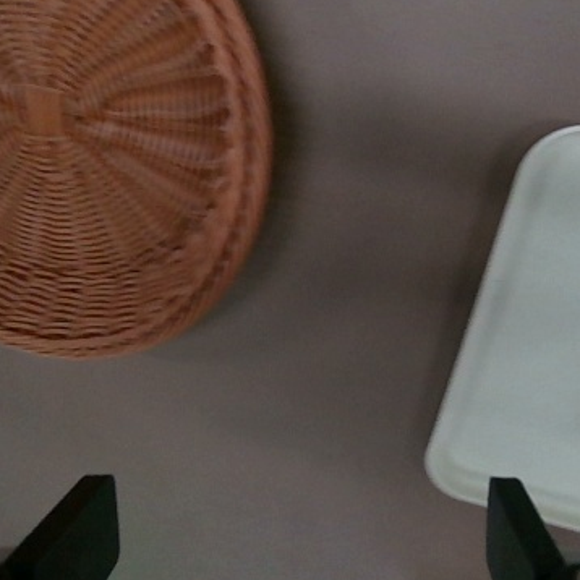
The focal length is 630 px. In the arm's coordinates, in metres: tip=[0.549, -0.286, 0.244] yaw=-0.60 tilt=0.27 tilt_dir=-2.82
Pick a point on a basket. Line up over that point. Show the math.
Basket: pixel (52, 123)
Spot straight below the gripper: (397, 223)
Offset right in the picture ≈ -0.209 m
Offset up in the picture ≈ 0.058 m
Picture right, in the arm's axes = (cos(yaw), sin(yaw)) = (cos(-0.60), sin(-0.60)) = (0.825, -0.565)
Picture up, in the arm's axes = (-sin(yaw), cos(yaw)) = (0.565, 0.825)
Move = offset right · picture right + offset up · picture up = -0.209 · (0.825, -0.565) + 0.058 · (0.565, 0.825) = (-0.140, 0.166) m
Goal = tip + move = (0.549, -0.286) + (-0.140, 0.166) = (0.409, -0.120) m
Length of the move = √((-0.140)² + 0.166²) = 0.217 m
Already lined up (within 0.02 m)? 0.217 ≥ 0.02, so no
